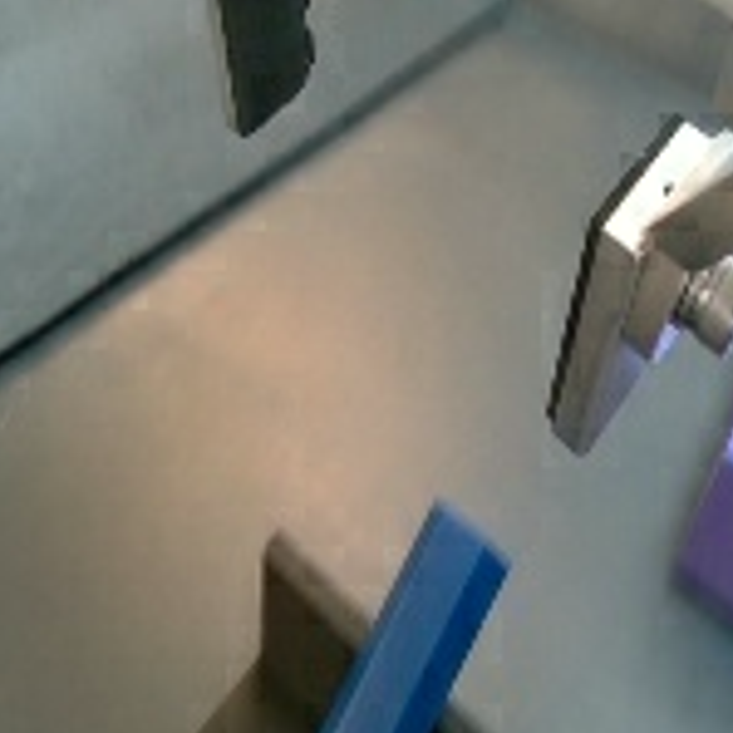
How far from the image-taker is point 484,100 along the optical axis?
48.0cm

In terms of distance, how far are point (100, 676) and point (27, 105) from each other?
0.18 meters

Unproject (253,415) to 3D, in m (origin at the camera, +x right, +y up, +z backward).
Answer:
(-0.045, -0.015, -0.307)

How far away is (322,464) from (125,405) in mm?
80

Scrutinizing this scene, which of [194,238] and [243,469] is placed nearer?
[243,469]

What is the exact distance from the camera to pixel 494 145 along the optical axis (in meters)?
0.45

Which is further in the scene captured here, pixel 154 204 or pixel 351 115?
pixel 351 115

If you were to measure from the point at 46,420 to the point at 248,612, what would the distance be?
0.333ft

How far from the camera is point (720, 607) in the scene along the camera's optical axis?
277mm

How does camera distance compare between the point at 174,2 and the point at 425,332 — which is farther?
the point at 174,2

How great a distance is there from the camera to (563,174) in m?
0.44

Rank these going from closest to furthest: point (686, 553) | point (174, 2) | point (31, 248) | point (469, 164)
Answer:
point (686, 553), point (31, 248), point (174, 2), point (469, 164)

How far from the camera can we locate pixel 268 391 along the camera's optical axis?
0.32 meters

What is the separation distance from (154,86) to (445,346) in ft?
0.54

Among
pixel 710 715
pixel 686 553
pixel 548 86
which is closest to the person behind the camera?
pixel 710 715

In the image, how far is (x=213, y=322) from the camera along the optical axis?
13.23 inches

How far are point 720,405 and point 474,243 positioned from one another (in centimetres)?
13.0

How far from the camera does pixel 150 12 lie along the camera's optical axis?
1.199 ft

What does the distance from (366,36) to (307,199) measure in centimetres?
10.6

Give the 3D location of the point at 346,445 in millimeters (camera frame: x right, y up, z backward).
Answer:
(-8, -23, -305)

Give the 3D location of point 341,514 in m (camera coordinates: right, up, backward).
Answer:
(-0.009, -0.041, -0.286)

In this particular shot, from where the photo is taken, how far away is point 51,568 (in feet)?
0.84

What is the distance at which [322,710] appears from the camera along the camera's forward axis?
22.4 centimetres
